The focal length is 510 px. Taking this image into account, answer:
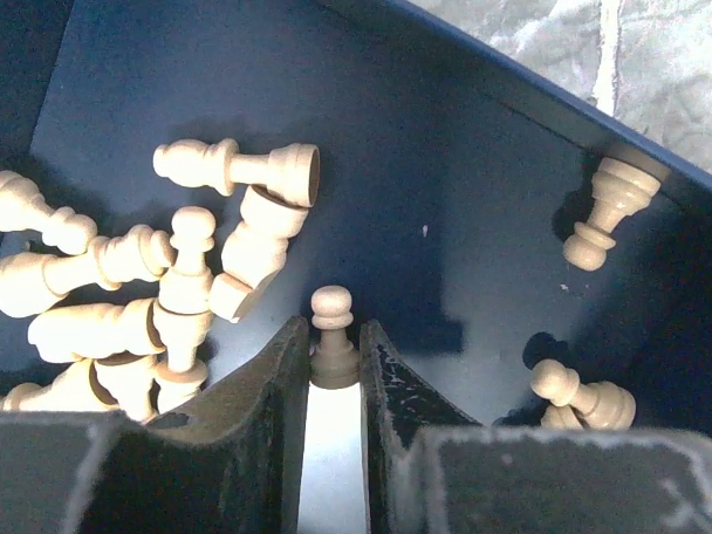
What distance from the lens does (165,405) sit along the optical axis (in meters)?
0.152

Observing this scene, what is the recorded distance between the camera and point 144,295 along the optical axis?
14.9 centimetres

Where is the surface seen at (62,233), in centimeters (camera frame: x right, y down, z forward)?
(-7.9, -0.9, 13.6)

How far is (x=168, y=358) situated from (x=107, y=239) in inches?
1.54

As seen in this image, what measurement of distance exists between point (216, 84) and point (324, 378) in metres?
0.084

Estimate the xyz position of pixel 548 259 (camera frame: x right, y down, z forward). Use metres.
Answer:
(0.054, -0.002, 0.142)

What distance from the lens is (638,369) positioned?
0.146 m

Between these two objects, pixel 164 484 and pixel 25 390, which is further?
pixel 25 390

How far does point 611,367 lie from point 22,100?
179mm

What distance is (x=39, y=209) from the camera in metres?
0.135

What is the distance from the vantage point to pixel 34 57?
0.411ft

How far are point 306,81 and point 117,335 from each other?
8.7 cm

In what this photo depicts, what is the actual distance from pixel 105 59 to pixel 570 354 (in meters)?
0.155

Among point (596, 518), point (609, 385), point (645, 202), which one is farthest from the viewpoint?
point (609, 385)

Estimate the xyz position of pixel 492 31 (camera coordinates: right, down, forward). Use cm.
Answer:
(3.5, -6.0, 12.8)

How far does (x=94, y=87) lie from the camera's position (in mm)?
136

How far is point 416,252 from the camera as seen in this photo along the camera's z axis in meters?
0.144

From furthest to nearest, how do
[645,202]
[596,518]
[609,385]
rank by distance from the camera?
[609,385]
[645,202]
[596,518]

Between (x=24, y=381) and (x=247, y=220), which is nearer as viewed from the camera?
(x=247, y=220)

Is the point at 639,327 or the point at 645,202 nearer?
the point at 645,202

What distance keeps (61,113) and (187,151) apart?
0.041 m

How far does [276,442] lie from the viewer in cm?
7.7

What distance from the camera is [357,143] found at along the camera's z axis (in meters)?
0.136
